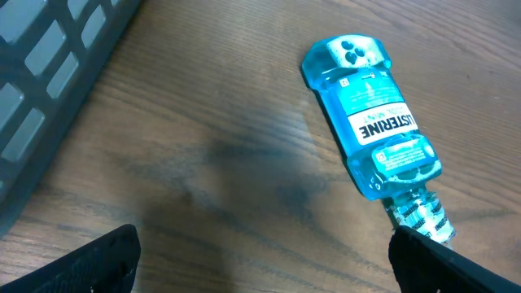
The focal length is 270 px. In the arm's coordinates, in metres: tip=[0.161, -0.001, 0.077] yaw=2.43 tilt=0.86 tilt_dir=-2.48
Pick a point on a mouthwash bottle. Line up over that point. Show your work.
Mouthwash bottle: pixel (393, 163)
Spot straight below the gripper: (230, 246)
Gap right in the picture ≈ 0.108 m
Gap up in the picture ≈ 0.055 m
Picture right, in the arm's axes = (cos(yaw), sin(yaw)) = (cos(2.43), sin(2.43)) = (-0.757, 0.653)
Picture up, in the arm's axes = (-sin(yaw), cos(yaw)) = (-0.653, -0.757)
Move = gap right × picture right + gap up × picture up = 0.108 × (-0.757, 0.653) + 0.055 × (-0.653, -0.757) = (-0.118, 0.029) m
Goal = tip + move = (0.161, -0.001) + (-0.118, 0.029) = (0.043, 0.028) m
Length of the move = √((-0.118)² + 0.029²) = 0.122 m
Lined up already (within 0.02 m)? 0.122 ≥ 0.02, so no
